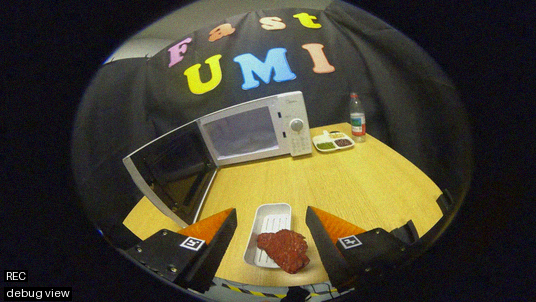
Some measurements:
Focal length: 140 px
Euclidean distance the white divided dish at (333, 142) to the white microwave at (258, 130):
27.9 cm
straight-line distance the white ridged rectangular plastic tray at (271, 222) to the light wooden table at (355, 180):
22.4 cm
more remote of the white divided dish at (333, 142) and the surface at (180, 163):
the white divided dish at (333, 142)
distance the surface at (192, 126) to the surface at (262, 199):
34.8 cm
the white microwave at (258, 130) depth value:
46.1 cm
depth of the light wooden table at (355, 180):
28.2 cm
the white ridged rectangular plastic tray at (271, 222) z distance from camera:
24.3 cm
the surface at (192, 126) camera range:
39.9 cm
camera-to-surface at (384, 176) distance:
25.3 cm
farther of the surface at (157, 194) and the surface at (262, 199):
the surface at (262, 199)
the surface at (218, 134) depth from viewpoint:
47.8 cm
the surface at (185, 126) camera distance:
35.7 cm
